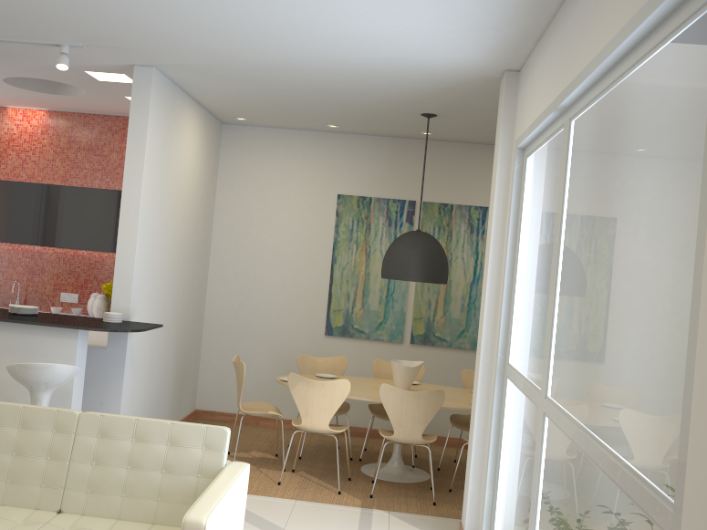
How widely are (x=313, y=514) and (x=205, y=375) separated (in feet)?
10.4

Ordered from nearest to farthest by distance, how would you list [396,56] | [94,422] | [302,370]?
1. [94,422]
2. [396,56]
3. [302,370]

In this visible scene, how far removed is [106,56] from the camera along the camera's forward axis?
19.6ft

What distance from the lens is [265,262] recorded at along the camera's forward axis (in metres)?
8.63

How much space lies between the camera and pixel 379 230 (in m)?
8.54

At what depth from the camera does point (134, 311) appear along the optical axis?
627 cm

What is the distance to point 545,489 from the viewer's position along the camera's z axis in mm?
3737

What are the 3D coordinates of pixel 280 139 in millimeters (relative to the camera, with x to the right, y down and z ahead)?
(-783, -1351, 8618)

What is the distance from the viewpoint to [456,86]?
19.7ft

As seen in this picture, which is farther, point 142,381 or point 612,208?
point 142,381

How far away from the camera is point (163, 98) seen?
6.50 meters

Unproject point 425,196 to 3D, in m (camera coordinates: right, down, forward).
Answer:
(0.76, -0.72, 8.54)

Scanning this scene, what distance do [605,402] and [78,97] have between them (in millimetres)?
6503

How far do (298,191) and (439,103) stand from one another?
7.82 feet

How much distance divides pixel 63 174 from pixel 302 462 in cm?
416

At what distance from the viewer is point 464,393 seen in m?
7.43

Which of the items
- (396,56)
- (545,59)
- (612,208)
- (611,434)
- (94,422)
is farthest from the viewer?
(396,56)

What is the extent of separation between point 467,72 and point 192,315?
3.98m

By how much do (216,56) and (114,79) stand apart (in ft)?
5.28

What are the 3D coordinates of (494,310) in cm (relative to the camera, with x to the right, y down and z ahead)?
(94, 30, 539)

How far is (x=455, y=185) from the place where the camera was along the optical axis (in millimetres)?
8517

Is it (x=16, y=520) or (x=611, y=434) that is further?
(x=16, y=520)

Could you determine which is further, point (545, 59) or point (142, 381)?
point (142, 381)
